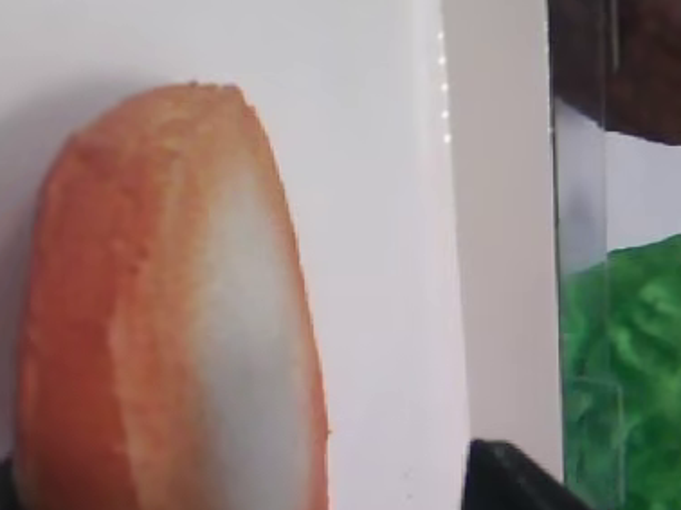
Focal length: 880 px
Pixel [364, 368] appears at a camera distance of 21.4cm.
The camera sees pixel [354, 334] at a depth of 21.0cm.
The additional distance from the camera to pixel [435, 197], beyond pixel [98, 92], is 7.8cm.
Looking at pixel [326, 58] and pixel [424, 420], the camera sits closer to pixel [326, 58].
Relative to the camera, pixel [36, 406] sits at a depth of 9.8cm.
